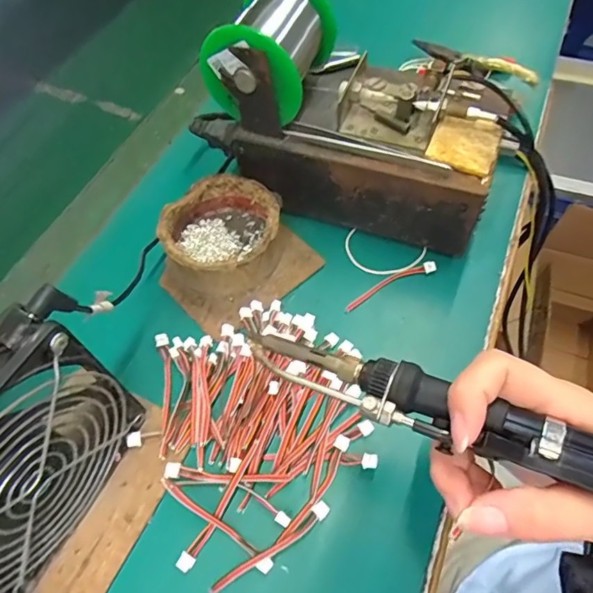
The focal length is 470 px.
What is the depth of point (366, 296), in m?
0.336
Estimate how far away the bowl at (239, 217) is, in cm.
34.5
